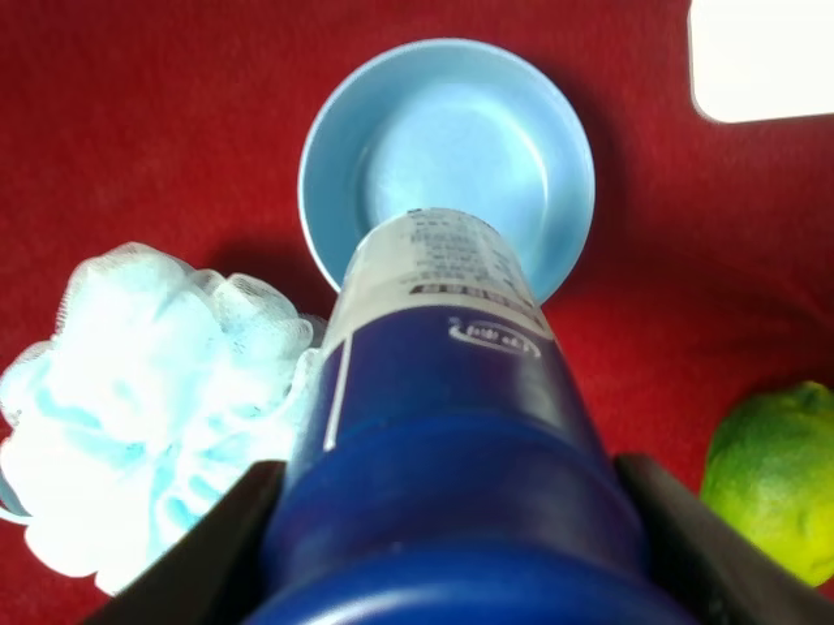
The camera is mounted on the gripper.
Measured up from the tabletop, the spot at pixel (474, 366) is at 25.5 cm.
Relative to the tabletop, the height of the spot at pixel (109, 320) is 9.2 cm.
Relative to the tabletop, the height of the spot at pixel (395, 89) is 2.9 cm.
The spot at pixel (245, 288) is 6.9 cm above the tabletop.
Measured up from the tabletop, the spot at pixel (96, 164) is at 0.0 cm.
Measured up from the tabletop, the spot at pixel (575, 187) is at 3.8 cm.
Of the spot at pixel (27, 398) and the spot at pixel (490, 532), the spot at pixel (27, 398) is lower.
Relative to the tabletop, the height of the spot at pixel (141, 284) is 8.6 cm.
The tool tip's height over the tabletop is 23.6 cm.
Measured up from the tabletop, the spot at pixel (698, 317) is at 0.0 cm.
